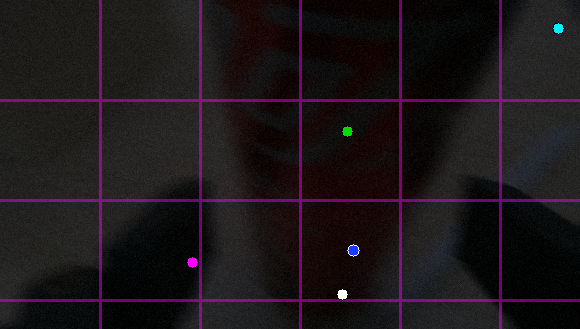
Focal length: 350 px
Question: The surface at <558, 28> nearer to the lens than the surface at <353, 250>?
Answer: no

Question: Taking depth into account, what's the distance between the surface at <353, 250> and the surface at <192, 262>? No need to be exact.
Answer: 42 mm

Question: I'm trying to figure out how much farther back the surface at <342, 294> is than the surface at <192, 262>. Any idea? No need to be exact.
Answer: 34 mm

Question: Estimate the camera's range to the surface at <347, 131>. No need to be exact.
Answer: 59 mm

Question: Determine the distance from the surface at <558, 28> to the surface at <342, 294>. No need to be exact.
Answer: 311 mm

